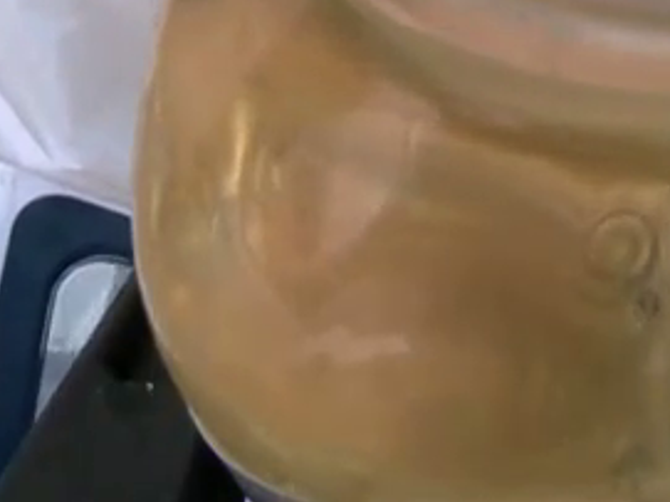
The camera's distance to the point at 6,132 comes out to 17 cm.
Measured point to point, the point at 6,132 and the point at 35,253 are 3 cm apart.
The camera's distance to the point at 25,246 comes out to 18 cm.
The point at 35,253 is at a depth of 18 cm.
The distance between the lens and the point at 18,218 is 18 cm.
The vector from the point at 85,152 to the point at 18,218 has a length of 2 cm.
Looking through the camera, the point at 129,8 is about 18 cm away.
